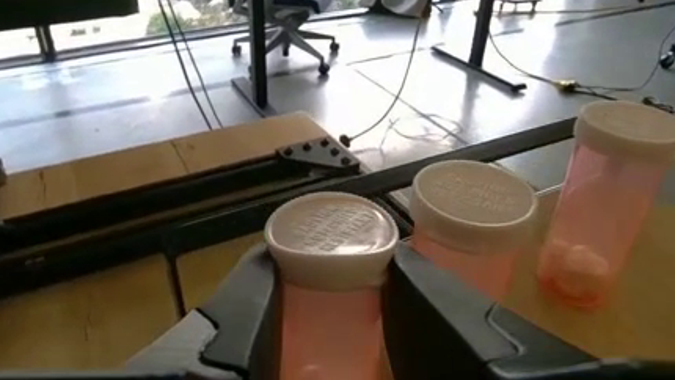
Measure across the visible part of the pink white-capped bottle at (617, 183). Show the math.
Physical span: about 6.6 cm
Endpoints: (585, 307), (639, 104)
Span in the image = sqrt((639 - 585)^2 + (307 - 104)^2) = 210 px
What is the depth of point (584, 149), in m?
0.143
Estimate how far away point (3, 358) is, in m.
0.326
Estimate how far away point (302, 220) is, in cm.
10.3
